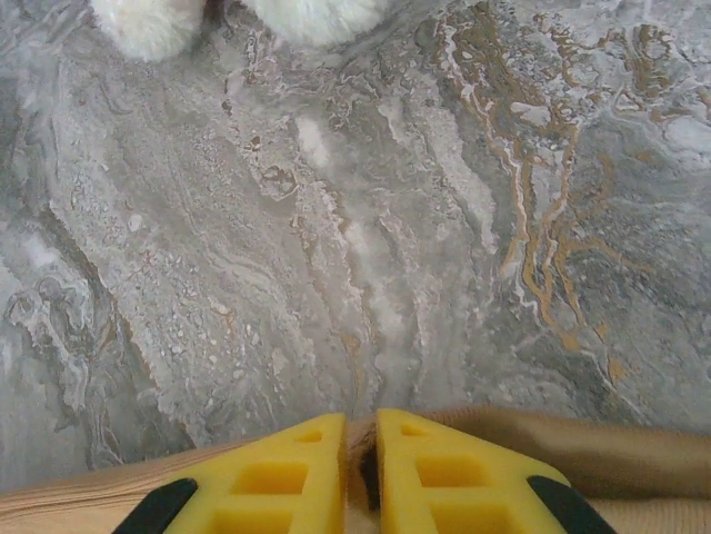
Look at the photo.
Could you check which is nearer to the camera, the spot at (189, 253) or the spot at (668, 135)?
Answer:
The spot at (668, 135) is nearer.
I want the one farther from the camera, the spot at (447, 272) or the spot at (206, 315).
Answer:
The spot at (206, 315) is further.
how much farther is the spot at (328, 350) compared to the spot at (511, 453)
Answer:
Depth difference is 10.6 centimetres.
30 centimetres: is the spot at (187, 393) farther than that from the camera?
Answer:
no
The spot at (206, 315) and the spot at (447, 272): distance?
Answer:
11.5 centimetres or so.
